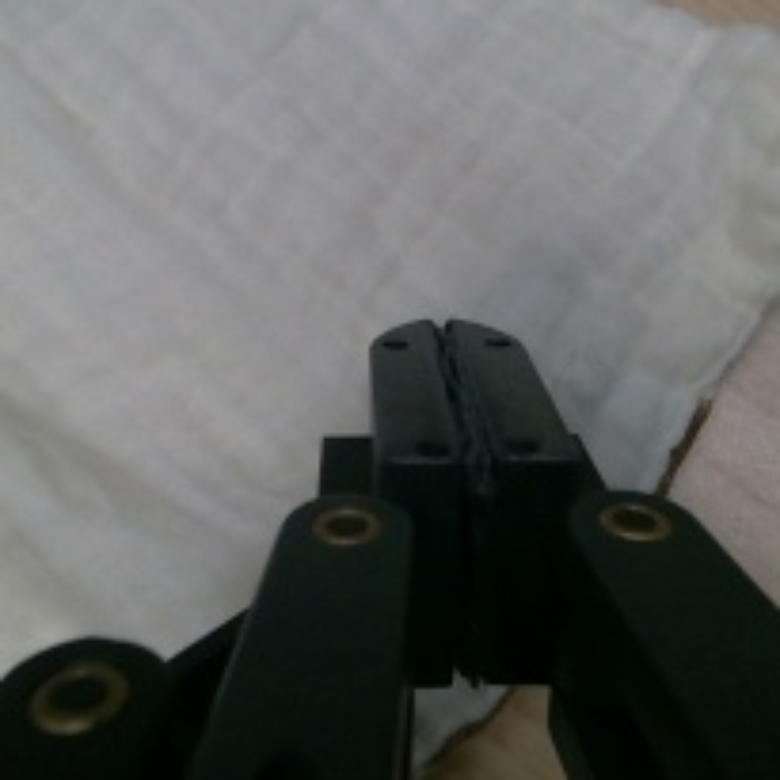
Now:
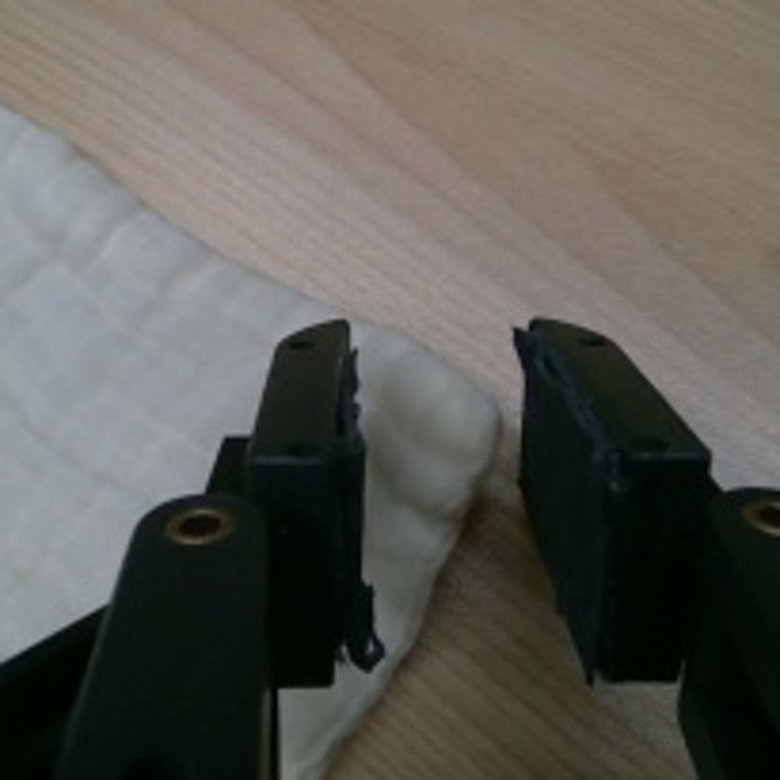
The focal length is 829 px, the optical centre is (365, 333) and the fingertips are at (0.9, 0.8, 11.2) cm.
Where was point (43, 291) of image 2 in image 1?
out of view
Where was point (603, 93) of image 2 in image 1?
out of view
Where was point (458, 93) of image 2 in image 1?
out of view
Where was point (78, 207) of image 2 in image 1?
out of view
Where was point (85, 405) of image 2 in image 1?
[452, 78]
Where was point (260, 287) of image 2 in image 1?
out of view
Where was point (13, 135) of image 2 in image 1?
out of view
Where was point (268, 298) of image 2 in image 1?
out of view
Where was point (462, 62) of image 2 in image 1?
out of view
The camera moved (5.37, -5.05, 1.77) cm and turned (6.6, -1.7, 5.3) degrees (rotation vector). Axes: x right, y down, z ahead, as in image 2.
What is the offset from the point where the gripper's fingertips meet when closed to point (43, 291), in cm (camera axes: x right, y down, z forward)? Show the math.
In image 1: out of view, so can't triangulate
Estimated depth ~ 13.7 cm
Right of the camera = (x - centre x) * depth / focal length = (43 - 365) * 13.7 / 829 = -5.3 cm
Down from the camera = (y - centre y) * depth / focal length = (291 - 333) * 13.7 / 829 = -0.7 cm
From the fingertips = (right, down, depth) - fingertips = (-5.3, -0.7, 13.7) - (0.9, 0.8, 11.2) = (-6.2, -1.5, 2.5) cm
Between the fingers? no
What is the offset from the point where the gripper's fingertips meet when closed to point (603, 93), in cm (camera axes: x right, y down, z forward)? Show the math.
In image 1: out of view, so can't triangulate
Estimated depth ~ 14.6 cm
Right of the camera = (x - centre x) * depth / focal length = (603 - 365) * 14.6 / 829 = 4.2 cm
Down from the camera = (y - centre y) * depth / focal length = (93 - 333) * 14.6 / 829 = -4.2 cm
From the fingertips = (right, down, depth) - fingertips = (4.2, -4.2, 14.6) - (0.9, 0.8, 11.2) = (3.3, -5.0, 3.4) cm
Between the fingers? no
